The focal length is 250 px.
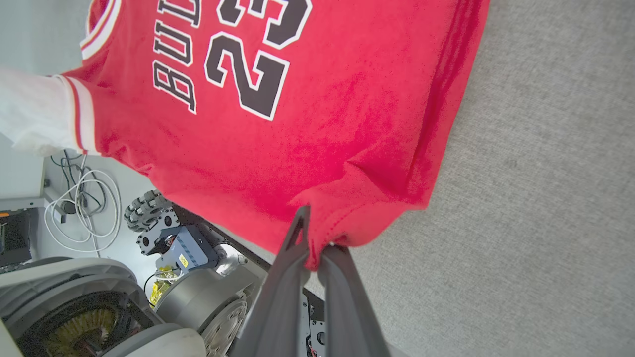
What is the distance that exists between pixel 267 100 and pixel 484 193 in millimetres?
148

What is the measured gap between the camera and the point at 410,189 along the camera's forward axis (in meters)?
0.143

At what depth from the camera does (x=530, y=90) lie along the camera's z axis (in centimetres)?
12.3

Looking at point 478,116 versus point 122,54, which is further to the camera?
point 122,54

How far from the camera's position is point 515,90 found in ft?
0.413

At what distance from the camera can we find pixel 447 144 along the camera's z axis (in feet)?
0.455

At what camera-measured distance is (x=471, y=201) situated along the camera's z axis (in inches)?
5.55

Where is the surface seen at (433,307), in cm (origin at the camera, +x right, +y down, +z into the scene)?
(7.7, 8.4, 15.7)

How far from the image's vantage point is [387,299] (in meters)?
0.170

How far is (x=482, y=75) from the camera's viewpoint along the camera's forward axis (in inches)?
5.13

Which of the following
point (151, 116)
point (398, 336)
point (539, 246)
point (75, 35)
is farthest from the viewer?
point (75, 35)

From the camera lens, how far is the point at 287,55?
0.518 ft

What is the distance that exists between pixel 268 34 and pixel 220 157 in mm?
96

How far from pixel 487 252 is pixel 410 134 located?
0.084 metres

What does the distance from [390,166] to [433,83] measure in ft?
0.167

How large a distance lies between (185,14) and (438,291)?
0.899 ft

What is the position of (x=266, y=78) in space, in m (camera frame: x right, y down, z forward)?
(-0.034, -0.068, 0.166)

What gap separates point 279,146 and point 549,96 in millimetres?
155

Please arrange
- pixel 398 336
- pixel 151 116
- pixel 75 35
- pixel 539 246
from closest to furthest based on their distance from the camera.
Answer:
pixel 539 246
pixel 398 336
pixel 151 116
pixel 75 35

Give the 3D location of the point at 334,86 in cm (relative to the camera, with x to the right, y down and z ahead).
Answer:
(1.1, -5.7, 15.0)

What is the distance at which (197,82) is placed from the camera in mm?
190

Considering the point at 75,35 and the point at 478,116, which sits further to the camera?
the point at 75,35

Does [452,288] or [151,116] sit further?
[151,116]
